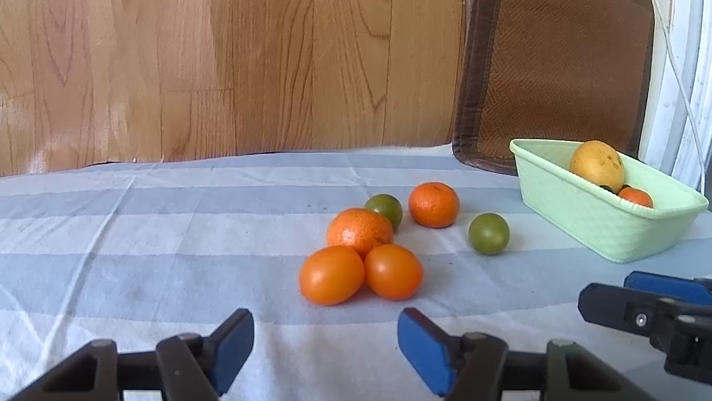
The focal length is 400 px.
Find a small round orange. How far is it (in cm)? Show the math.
Pixel: (432, 203)
Opposite edges: (408, 205), (459, 205)
Apparent size = 459 - 408 = 51 px
Actual size: about 3.8 cm
Distance = focal length * actual size / apparent size = 400 * 3.8 / 51 = 29.8 cm
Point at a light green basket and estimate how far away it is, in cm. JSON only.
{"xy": [624, 231], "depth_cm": 23.0}
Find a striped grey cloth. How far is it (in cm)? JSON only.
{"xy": [13, 272], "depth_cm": 20.6}
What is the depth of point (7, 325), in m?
0.165
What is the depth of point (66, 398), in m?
0.060
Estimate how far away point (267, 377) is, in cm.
16.3
